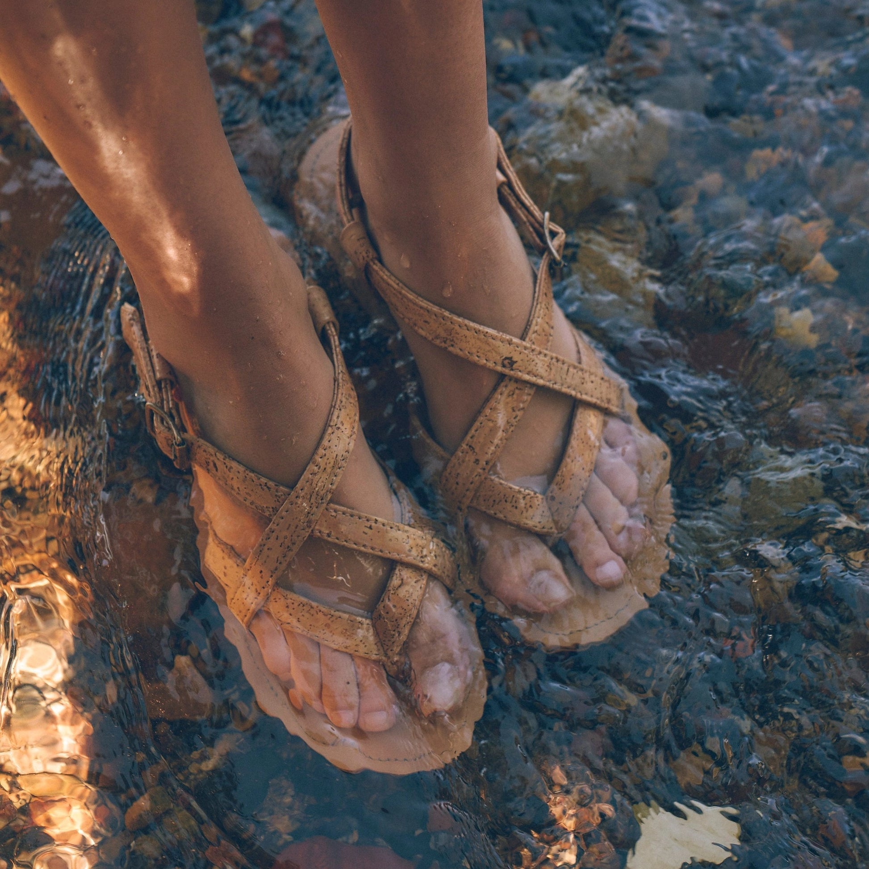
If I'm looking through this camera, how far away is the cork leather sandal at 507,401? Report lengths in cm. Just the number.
38.0

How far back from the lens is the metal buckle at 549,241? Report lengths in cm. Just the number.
39.8

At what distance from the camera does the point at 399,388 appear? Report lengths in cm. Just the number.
43.1

